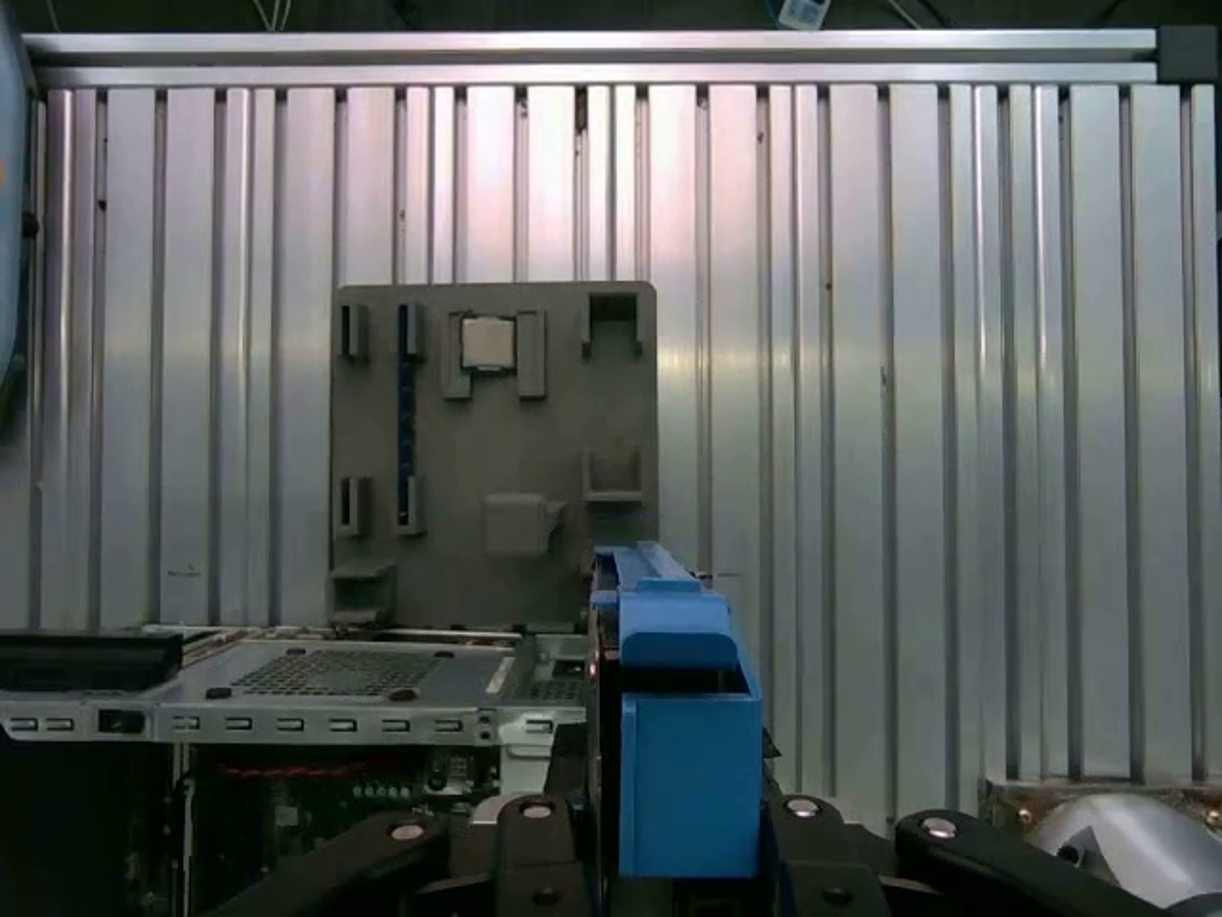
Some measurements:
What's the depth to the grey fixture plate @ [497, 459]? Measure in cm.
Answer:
I'd estimate 48.4 cm.
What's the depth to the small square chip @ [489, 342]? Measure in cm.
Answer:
I'd estimate 47.8 cm.
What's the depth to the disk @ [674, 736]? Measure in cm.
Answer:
I'd estimate 11.2 cm.
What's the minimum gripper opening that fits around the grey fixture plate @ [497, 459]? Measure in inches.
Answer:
Around 8.2 in across.
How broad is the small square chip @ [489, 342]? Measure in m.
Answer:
About 0.032 m across.
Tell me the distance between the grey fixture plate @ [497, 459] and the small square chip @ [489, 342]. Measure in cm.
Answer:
Looks like 7.4 cm.
